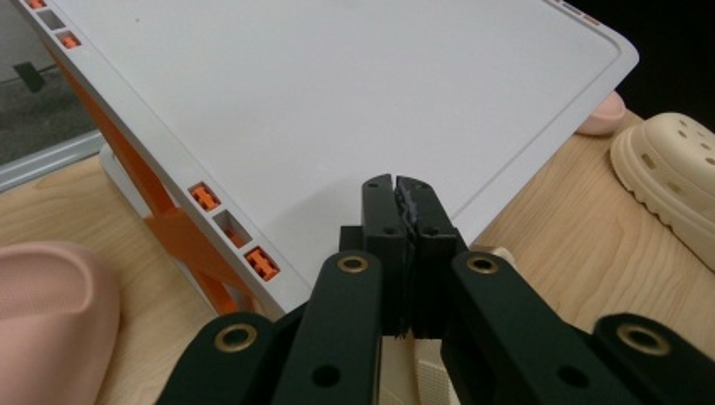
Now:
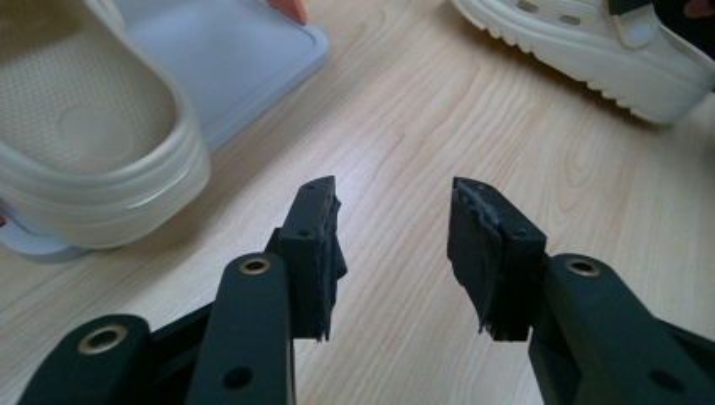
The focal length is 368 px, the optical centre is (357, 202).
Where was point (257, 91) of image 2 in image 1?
hidden
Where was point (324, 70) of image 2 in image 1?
[488, 228]
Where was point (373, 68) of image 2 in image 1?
[529, 228]
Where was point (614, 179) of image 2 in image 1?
out of view
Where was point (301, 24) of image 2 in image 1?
hidden
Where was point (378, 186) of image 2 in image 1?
hidden
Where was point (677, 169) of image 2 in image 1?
out of view
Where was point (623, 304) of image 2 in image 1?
on the gripper
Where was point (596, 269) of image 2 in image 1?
on the gripper
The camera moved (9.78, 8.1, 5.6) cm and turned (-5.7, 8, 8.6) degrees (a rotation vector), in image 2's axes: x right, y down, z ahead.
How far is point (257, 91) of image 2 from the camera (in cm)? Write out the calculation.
Match in image 1: hidden, so can't triangulate
Depth by eye ≈ 25.1 cm
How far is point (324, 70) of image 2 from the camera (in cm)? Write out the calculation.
Match in image 1: (488, 228)
Lens distortion: small
Without the rotation = (488, 228) rotated by (5.7, -8, -8.6) degrees = (432, 176)
Shift in x = 432 - 324 = 108 px
Pixels from centre = 432 - 357 = 75 px
Depth = (focal length * move right - pixels from centre * move ahead) / shift = (368 * 9.78 - 75 * 5.6) / 108 = (3599.04 - 420) / 108 = 3179.04 / 108 = 29.4 cm
